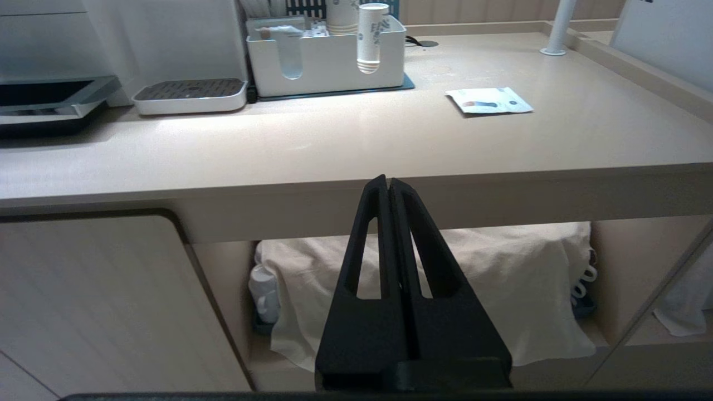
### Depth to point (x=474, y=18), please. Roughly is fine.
101 cm

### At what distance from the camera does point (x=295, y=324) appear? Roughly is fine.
81 cm

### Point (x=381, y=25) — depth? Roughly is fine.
64 cm

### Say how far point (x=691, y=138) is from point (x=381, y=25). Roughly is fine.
51 cm

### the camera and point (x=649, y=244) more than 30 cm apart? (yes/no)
Yes

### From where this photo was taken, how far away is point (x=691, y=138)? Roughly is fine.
53 cm

